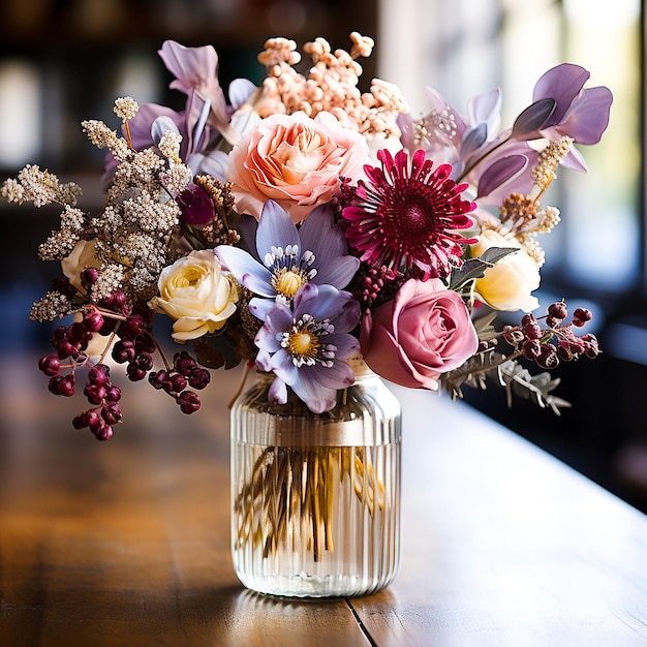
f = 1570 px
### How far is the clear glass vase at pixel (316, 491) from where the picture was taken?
98.5 cm.

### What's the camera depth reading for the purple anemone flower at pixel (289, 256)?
93.4 cm.

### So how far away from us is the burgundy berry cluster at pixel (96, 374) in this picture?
90.7 cm.

